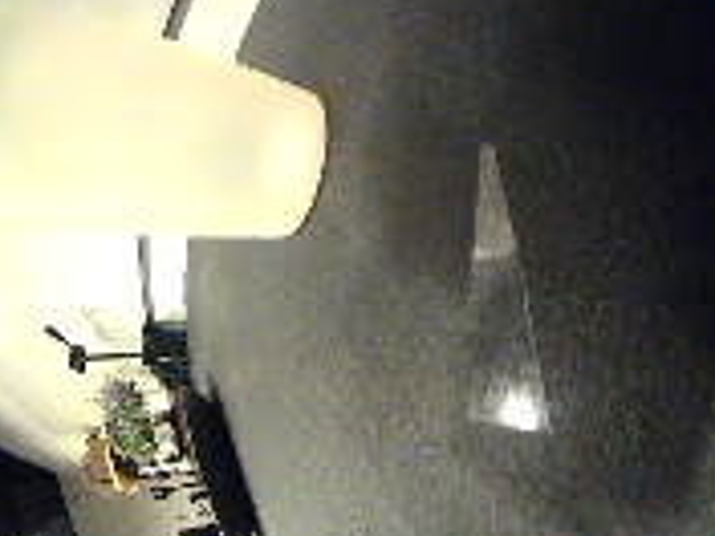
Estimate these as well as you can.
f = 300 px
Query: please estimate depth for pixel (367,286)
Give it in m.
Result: 0.102
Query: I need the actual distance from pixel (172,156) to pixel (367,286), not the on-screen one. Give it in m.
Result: 0.074
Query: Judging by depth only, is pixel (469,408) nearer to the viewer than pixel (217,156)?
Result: yep
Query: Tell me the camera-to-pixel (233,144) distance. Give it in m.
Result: 0.101
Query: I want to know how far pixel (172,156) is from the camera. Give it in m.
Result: 0.088
